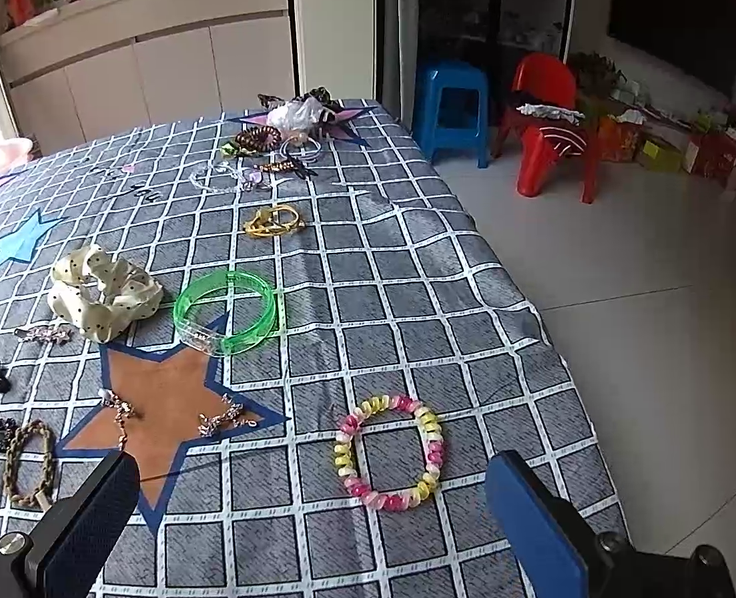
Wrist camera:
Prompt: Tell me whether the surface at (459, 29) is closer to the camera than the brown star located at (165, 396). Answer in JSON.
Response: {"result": false}

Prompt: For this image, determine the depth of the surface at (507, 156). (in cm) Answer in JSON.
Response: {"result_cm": 185.8}

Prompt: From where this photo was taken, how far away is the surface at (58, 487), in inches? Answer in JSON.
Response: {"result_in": 7.2}

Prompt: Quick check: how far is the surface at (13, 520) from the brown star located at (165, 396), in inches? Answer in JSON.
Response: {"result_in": 5.6}

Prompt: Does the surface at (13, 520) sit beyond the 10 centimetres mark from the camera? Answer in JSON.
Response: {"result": true}

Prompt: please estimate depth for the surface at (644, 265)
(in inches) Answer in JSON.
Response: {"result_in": 53.9}

